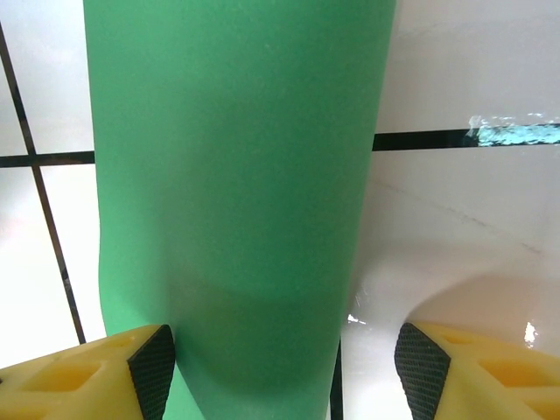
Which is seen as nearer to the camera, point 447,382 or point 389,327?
point 447,382

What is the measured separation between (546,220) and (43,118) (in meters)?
0.14

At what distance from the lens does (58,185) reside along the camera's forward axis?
0.379 ft

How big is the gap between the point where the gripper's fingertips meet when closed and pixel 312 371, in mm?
13

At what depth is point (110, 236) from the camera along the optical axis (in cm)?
11.1

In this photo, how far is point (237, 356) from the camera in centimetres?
9.7

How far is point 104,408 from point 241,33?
7.7cm

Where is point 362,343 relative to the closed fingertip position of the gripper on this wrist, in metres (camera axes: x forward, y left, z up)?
(0.003, -0.021, -0.002)

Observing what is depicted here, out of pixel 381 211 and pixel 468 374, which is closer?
pixel 468 374

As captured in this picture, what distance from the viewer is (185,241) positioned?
94 millimetres

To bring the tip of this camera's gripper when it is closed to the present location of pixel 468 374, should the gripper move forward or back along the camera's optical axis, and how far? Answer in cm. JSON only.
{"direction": "back", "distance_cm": 3.0}

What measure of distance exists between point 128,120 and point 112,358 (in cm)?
6.1

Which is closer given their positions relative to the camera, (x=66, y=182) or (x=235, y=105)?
(x=235, y=105)

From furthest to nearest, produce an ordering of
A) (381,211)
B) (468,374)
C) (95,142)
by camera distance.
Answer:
(95,142) > (381,211) > (468,374)

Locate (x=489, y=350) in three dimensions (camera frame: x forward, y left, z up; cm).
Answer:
(7.1, -4.4, -2.9)

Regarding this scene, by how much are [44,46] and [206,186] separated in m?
0.07

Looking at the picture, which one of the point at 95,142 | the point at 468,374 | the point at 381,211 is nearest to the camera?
the point at 468,374

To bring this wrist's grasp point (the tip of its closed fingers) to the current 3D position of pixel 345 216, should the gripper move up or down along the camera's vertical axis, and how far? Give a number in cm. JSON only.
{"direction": "up", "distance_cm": 3.4}

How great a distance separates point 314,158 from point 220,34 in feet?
0.11

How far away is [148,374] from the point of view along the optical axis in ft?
0.26

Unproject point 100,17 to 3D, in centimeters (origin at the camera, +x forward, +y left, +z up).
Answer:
(9.0, 4.7, 5.2)

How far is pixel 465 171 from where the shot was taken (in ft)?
0.25

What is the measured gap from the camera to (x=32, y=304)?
13.8 cm

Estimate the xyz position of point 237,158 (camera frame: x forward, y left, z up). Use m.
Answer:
(0.081, 0.010, 0.013)

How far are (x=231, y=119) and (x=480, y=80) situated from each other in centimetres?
5.4

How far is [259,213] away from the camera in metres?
0.08

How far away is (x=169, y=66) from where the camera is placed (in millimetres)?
83
